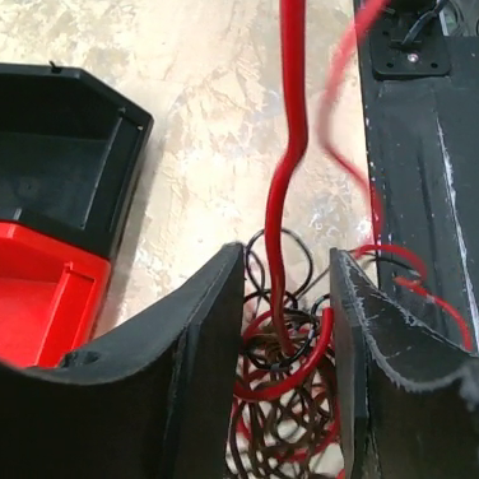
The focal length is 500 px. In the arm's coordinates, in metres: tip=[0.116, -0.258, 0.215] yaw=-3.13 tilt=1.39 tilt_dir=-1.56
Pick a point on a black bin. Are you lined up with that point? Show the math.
Black bin: at (37, 147)
Where the gripper would land if it went straight down: (298, 376)
Offset right in the picture ≈ -0.215 m
Offset up in the picture ≈ 0.177 m
Picture right, in the arm's axes = (cos(yaw), sin(yaw)) = (cos(-3.13), sin(-3.13)) = (-1.000, -0.012)
Picture up, in the arm's axes = (-sin(yaw), cos(yaw)) = (0.012, -1.000)
Move = offset right · picture right + offset up · picture up = -0.215 · (-1.000, -0.012) + 0.177 · (0.012, -1.000) = (0.217, -0.174) m
Goal = tip + move = (0.116, -0.258) + (0.217, -0.174) = (0.333, -0.432) m
Distance to move = √(0.217² + (-0.174)²) = 0.278 m
Lined up (within 0.02 m)? 0.278 ≥ 0.02, so no
